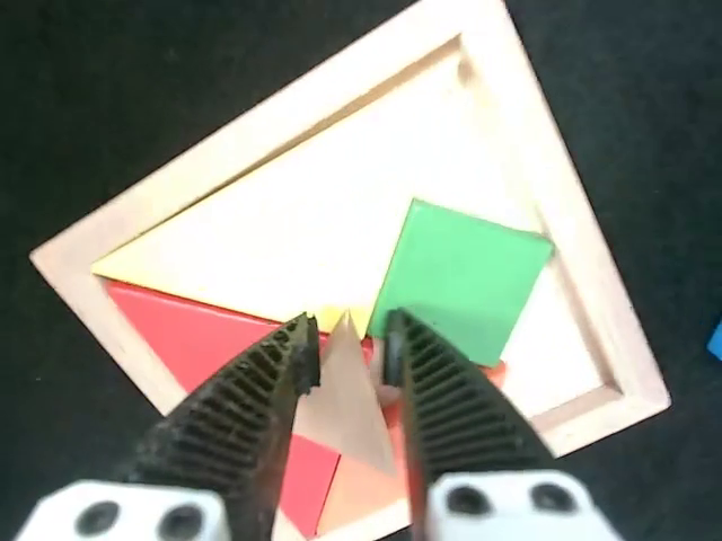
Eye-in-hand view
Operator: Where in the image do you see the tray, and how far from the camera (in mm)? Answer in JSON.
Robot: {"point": [261, 140], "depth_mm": 120}
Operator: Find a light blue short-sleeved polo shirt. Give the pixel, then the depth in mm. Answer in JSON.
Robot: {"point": null, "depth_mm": null}
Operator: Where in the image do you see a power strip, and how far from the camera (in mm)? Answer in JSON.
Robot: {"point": null, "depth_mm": null}
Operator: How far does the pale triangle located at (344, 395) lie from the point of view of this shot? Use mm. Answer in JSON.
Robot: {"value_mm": 128}
